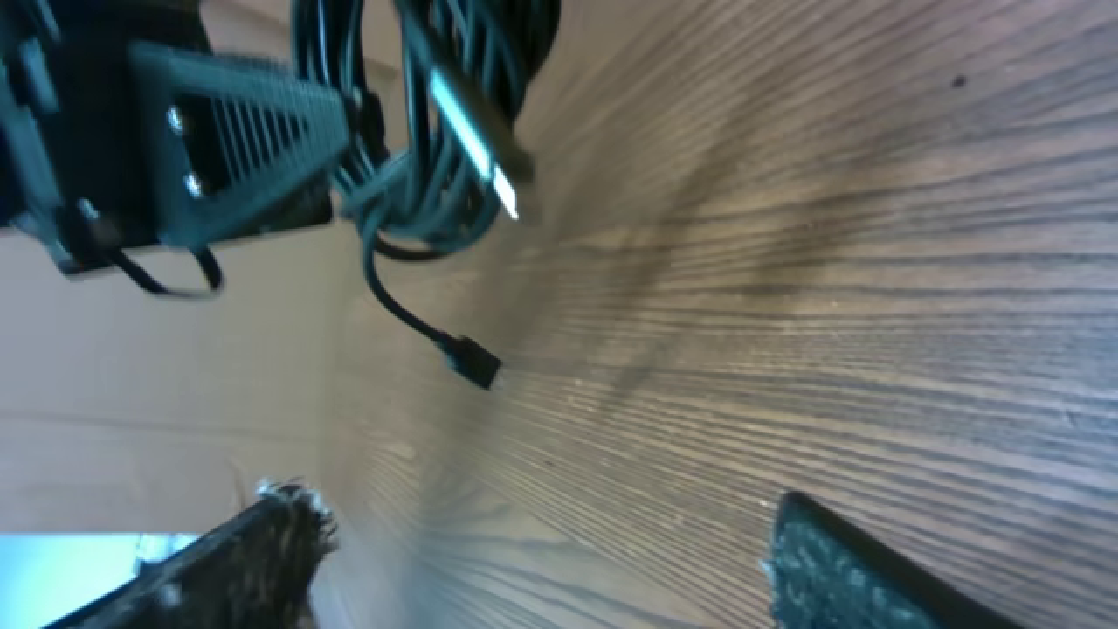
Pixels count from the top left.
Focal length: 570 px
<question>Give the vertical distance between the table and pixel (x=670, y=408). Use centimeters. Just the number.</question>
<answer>0.0</answer>
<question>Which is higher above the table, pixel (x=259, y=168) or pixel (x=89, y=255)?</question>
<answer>pixel (x=89, y=255)</answer>
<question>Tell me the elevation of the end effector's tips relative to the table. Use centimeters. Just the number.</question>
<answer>11.8</answer>
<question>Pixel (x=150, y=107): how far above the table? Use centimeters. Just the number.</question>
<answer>20.4</answer>
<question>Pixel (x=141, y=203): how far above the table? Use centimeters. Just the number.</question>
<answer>20.2</answer>
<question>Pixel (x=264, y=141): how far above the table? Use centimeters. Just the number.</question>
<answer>17.0</answer>
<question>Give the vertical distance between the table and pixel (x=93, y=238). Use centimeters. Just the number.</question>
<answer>21.2</answer>
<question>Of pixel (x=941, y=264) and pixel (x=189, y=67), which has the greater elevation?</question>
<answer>pixel (x=189, y=67)</answer>
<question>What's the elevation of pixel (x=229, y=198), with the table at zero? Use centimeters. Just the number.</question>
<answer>17.6</answer>
